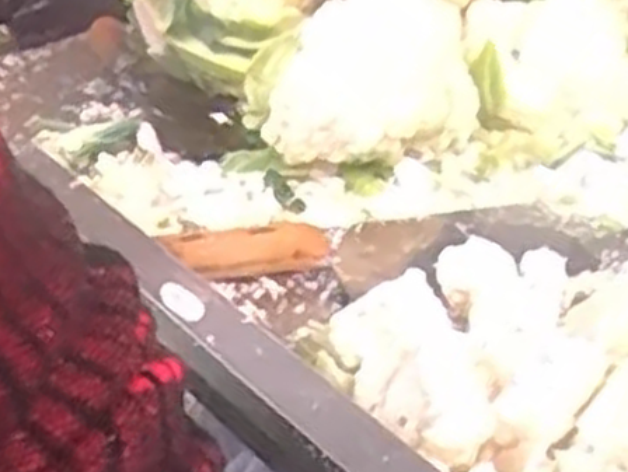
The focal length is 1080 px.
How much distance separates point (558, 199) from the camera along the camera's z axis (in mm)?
761

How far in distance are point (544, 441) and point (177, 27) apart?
18.45 inches

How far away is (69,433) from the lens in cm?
27.6

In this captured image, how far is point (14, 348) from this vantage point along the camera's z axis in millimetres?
255

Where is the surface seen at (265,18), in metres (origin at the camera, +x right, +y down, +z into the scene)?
(-0.037, -0.166, 0.816)

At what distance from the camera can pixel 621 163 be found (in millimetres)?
796

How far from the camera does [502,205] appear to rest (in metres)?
0.762

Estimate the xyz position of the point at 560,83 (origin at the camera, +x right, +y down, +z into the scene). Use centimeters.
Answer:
(19.2, -11.9, 83.8)

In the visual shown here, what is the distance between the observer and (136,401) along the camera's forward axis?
0.294 metres

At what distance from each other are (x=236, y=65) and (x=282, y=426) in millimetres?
434

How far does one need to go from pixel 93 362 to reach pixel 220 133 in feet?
1.792

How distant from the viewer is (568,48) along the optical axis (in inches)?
32.33

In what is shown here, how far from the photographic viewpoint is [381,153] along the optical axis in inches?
28.80

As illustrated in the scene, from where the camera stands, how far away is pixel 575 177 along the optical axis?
31.11 inches

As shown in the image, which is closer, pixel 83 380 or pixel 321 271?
pixel 83 380

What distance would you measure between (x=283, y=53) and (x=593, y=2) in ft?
0.861

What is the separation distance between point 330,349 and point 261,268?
0.100 m

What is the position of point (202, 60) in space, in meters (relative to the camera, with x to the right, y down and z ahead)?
(-0.090, -0.142, 0.863)

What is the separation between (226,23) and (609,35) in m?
0.293
